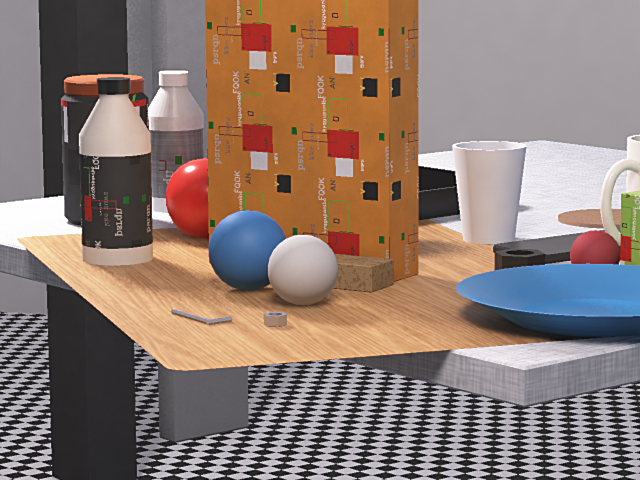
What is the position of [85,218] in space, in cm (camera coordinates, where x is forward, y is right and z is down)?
(196.2, -21.0, -1.9)

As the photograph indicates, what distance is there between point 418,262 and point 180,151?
430mm

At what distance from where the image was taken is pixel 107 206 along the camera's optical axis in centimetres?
194.7

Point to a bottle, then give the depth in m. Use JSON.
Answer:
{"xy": [173, 132], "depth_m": 2.241}

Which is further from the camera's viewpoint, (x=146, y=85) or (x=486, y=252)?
(x=146, y=85)

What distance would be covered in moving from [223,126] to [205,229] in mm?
166

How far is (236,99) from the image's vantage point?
6.288 ft

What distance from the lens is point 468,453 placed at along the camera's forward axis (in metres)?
3.784

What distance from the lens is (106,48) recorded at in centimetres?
348.0

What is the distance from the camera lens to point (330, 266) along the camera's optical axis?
5.743 feet

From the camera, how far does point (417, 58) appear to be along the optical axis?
1.868m

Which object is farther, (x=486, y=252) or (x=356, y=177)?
(x=486, y=252)

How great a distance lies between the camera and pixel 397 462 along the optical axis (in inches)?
146.85

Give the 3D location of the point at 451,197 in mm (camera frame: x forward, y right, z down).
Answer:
(2218, 133, -43)

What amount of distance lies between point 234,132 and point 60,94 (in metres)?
1.619

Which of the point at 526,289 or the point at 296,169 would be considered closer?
the point at 526,289

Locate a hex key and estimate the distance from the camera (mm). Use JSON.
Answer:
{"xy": [200, 318], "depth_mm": 1705}

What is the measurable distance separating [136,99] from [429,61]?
249.0cm

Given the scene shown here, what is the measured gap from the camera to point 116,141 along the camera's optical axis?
76.28 inches
